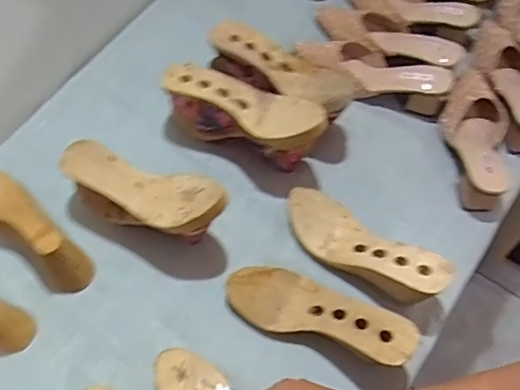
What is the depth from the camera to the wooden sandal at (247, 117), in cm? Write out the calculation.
Opposite edges: (162, 77), (324, 131)
Physical size across the line of sight ≈ 24.9 cm
Size in the image = √((324 − 162)² + (131 − 77)²) = 171 px
Focal length ≈ 530 px
Depth = focal length × physical size / size in the image = 530 × 24.9 / 171 = 77.2 cm
